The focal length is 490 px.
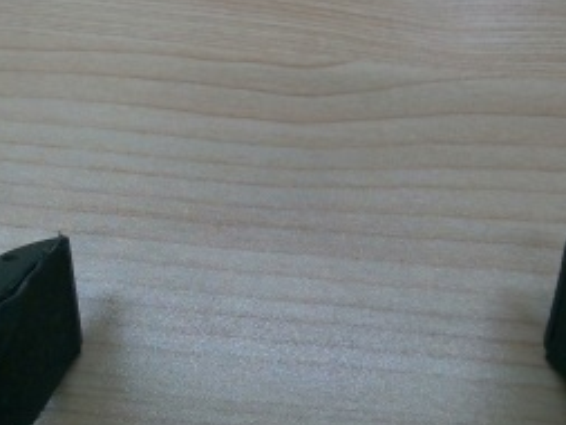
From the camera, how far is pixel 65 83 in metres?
0.13

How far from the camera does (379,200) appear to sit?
112 millimetres

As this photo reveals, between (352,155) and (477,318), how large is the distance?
0.150ft

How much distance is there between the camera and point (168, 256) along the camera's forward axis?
4.10 inches

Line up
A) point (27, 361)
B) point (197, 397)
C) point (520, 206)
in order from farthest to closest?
1. point (520, 206)
2. point (197, 397)
3. point (27, 361)

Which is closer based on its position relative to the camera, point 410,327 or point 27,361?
point 27,361

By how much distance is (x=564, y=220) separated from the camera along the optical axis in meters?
0.11

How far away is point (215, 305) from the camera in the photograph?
100mm

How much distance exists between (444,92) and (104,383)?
0.347ft

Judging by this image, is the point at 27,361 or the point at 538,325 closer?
the point at 27,361

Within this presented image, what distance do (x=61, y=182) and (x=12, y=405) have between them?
0.200 ft

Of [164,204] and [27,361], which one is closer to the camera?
[27,361]

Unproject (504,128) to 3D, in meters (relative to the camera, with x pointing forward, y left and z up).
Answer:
(0.123, -0.055, 0.021)

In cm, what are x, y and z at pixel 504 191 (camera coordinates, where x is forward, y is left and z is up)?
(11.4, -5.1, 0.5)

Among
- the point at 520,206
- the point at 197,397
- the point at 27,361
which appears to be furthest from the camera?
the point at 520,206

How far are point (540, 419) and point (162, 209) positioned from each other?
87 millimetres

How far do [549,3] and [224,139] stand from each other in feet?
0.34

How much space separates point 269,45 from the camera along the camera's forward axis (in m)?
0.13

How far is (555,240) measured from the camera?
4.28 inches

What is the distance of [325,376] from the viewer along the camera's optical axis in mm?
94

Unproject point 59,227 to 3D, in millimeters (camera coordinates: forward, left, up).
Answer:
(107, 50, -3)

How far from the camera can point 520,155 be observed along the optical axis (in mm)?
119
